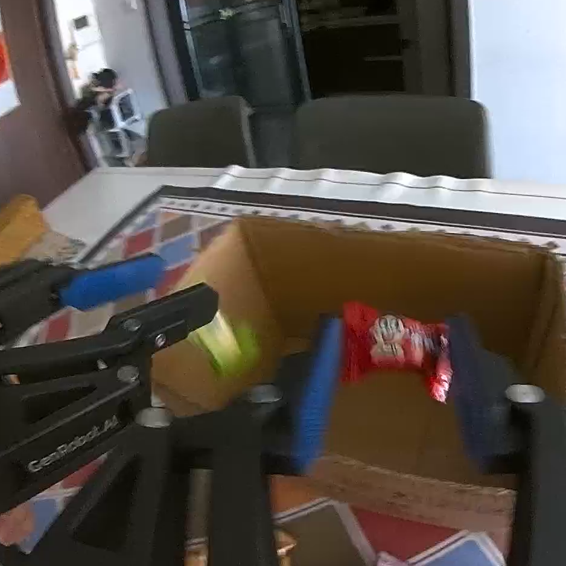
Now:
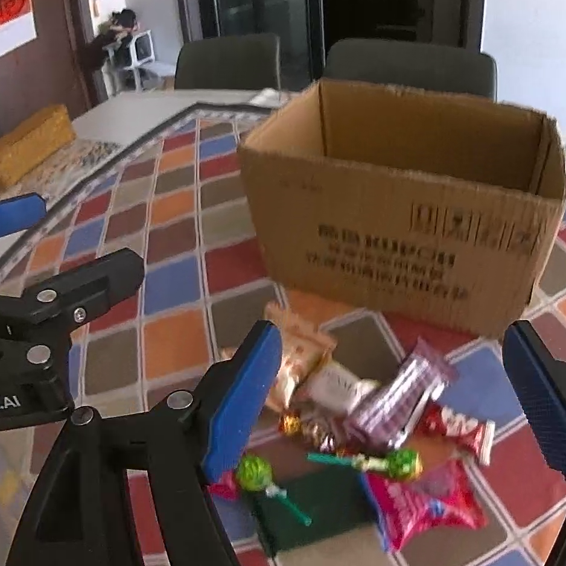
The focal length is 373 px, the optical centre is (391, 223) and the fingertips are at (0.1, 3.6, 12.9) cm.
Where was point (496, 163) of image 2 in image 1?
[485, 309]
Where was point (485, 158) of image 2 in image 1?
[469, 305]
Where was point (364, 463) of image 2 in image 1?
out of view
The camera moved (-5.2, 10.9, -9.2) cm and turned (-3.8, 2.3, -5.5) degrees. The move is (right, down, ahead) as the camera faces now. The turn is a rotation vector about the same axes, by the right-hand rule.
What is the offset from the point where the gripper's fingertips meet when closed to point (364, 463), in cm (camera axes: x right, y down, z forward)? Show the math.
In image 1: out of view, so can't triangulate
Estimated depth ~ 19.6 cm
Right of the camera ~ -1.7 cm
Down from the camera ~ 14.8 cm
From the fingertips = (right, down, depth) - fingertips = (-1.7, 14.8, 19.6) - (0.1, 3.6, 12.9) = (-1.8, 11.2, 6.7) cm
Between the fingers? no
